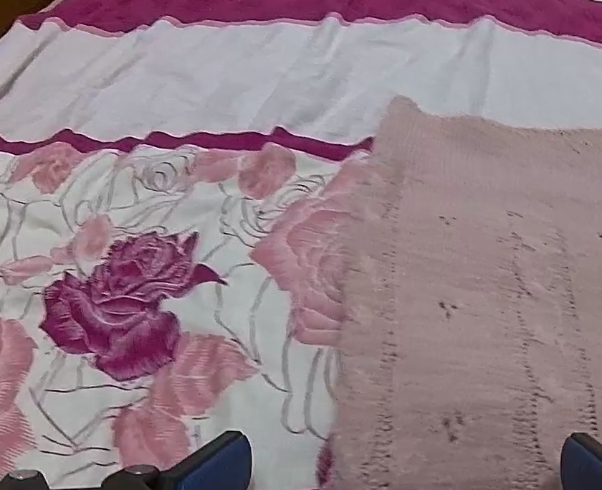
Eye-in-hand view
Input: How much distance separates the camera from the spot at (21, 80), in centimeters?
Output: Around 46.5 cm
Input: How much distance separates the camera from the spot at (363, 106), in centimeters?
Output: Around 34.3 cm
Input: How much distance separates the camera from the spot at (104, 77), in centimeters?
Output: Around 42.6 cm
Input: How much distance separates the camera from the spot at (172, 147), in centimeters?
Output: Around 33.0 cm
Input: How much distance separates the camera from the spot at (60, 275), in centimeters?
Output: Around 26.0 cm
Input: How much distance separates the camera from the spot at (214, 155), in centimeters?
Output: Around 31.6 cm
